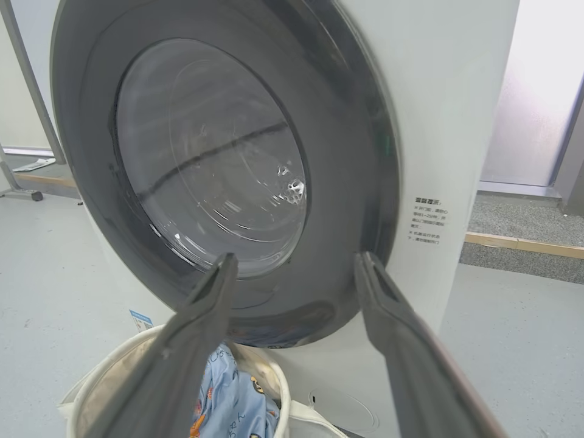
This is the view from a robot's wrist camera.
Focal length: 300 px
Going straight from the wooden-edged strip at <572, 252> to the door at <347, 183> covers eighty-three centimetres.
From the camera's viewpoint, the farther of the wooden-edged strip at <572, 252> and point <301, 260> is the wooden-edged strip at <572, 252>.
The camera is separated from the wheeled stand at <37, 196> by one hundred forty-four centimetres.
